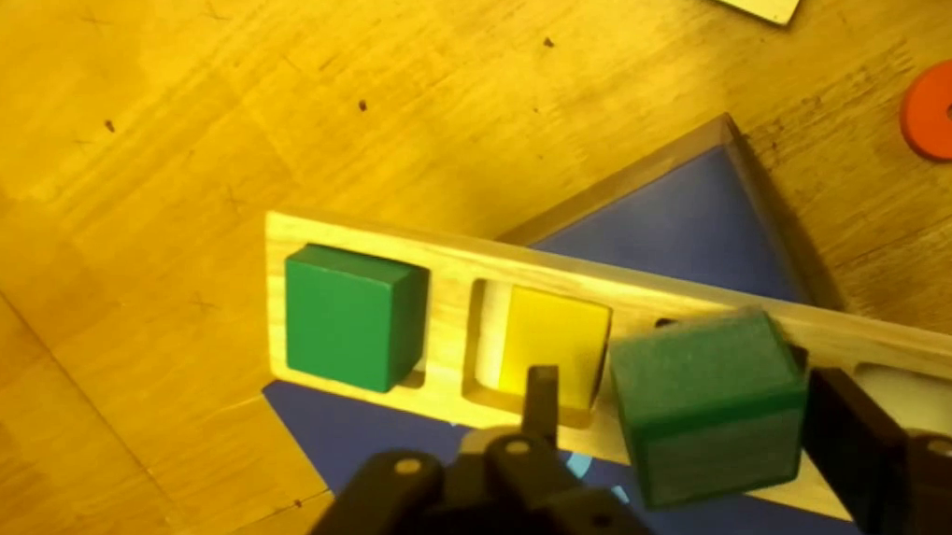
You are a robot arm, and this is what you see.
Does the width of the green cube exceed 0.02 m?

yes

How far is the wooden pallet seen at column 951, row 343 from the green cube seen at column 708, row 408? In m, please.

0.068 m

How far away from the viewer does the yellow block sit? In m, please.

0.188 m

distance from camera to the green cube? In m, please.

0.150 m

